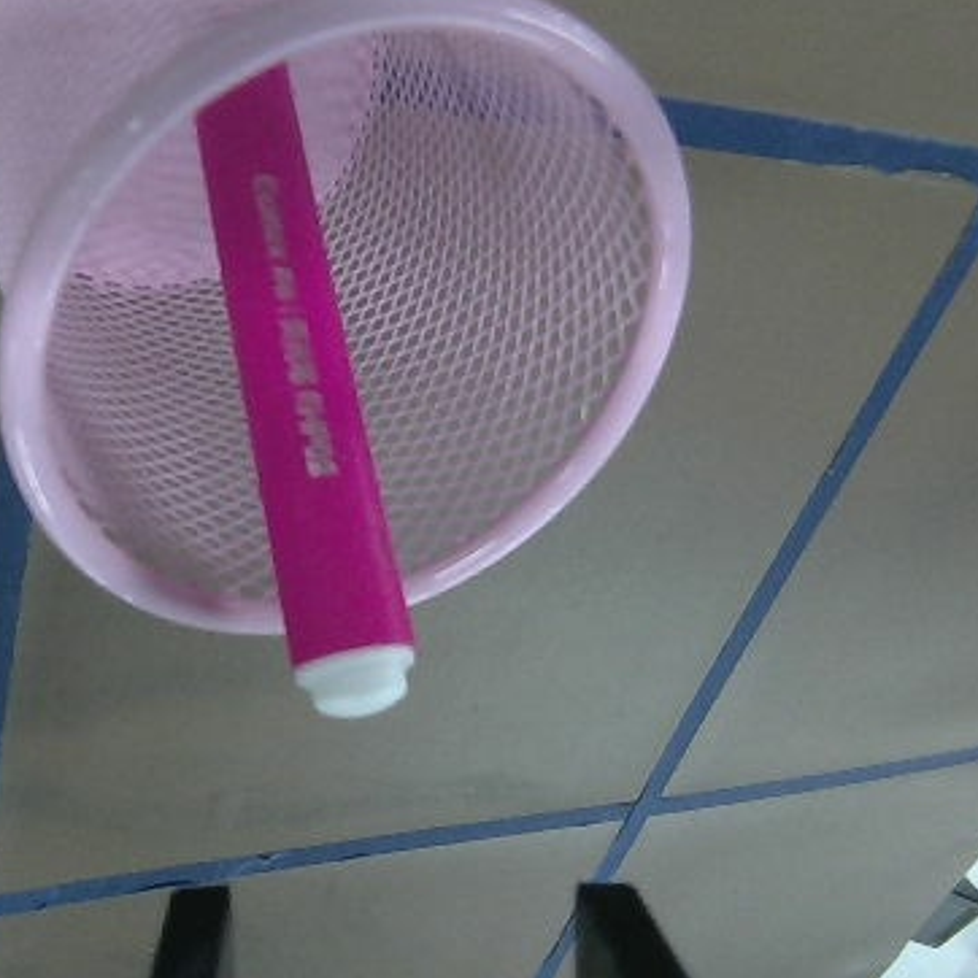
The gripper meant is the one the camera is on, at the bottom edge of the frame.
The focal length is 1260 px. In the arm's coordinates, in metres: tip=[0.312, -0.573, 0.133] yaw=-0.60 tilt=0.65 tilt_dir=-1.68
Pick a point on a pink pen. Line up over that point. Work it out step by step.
Pink pen: pixel (339, 579)
Where the gripper would land: (131, 391)
Gap right in the image ≈ 0.001 m
Gap up in the image ≈ 0.046 m (measured parallel to the ground, though from here the point appears below the landing spot)
Image right, in the arm's axes = (cos(yaw), sin(yaw)) = (cos(-0.60), sin(-0.60)) = (0.825, -0.565)
Image up, in the arm's axes = (-sin(yaw), cos(yaw)) = (0.565, 0.825)
Move = gap right · image right + gap up · image up = 0.001 · (0.825, -0.565) + 0.046 · (0.565, 0.825) = (0.027, 0.037) m
New position = tip + move = (0.312, -0.573) + (0.027, 0.037) = (0.339, -0.536) m
Distance to move = √(0.027² + 0.037²) = 0.046 m
Lined up already (within 0.02 m)? 0.046 ≥ 0.02, so no
